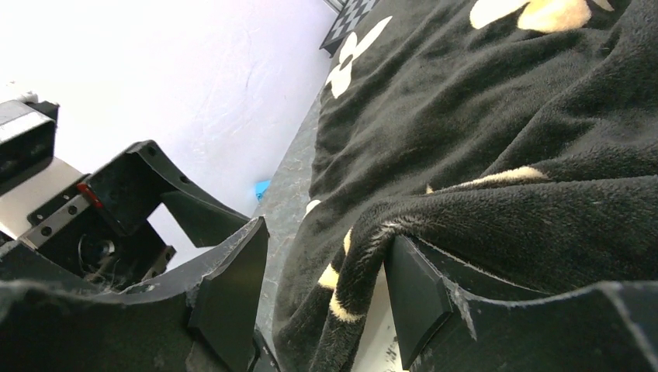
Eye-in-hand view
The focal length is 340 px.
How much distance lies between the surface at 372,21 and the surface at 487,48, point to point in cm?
24.8
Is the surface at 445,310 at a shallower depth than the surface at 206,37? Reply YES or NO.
YES
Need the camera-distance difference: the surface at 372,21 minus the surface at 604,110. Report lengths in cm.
30.0
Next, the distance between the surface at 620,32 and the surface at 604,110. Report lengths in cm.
5.6
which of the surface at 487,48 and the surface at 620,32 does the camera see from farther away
surface at 487,48
